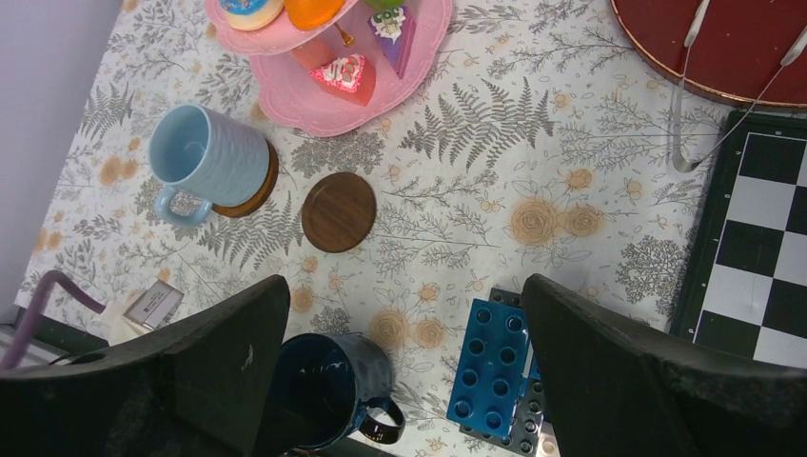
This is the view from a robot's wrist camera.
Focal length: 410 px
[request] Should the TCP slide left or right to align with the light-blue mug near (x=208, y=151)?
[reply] left
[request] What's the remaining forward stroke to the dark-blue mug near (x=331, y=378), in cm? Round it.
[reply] ~7 cm
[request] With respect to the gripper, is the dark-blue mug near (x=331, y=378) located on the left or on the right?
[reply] left
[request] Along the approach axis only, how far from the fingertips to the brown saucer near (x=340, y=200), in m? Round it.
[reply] ~0.23 m
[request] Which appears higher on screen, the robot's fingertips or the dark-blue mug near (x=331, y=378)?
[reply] the robot's fingertips
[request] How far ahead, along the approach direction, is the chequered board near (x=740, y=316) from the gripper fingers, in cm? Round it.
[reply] ~6 cm
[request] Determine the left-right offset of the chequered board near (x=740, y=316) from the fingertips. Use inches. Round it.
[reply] right: 9 in
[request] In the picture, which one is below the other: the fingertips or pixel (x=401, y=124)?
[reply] the fingertips
